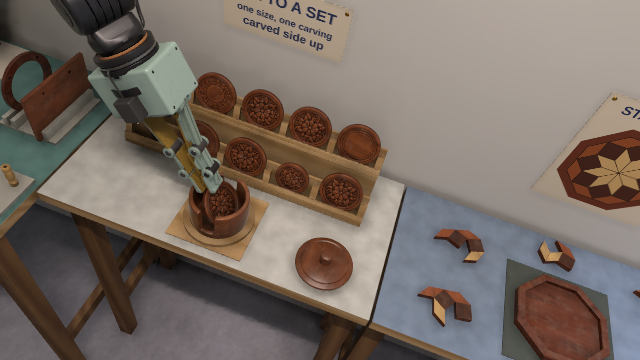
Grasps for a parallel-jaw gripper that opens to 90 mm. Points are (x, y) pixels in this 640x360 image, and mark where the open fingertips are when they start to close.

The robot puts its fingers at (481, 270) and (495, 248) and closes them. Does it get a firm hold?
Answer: No

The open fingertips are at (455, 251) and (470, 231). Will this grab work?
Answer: Yes

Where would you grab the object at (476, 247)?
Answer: [[455, 255], [481, 235]]

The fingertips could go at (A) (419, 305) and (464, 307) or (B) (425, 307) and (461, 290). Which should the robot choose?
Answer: B

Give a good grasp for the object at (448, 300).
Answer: [[435, 326], [448, 287]]

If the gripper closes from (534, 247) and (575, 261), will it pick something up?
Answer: Yes

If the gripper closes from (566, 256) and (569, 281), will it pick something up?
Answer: No

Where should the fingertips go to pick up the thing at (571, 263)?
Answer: [[536, 245], [574, 272]]

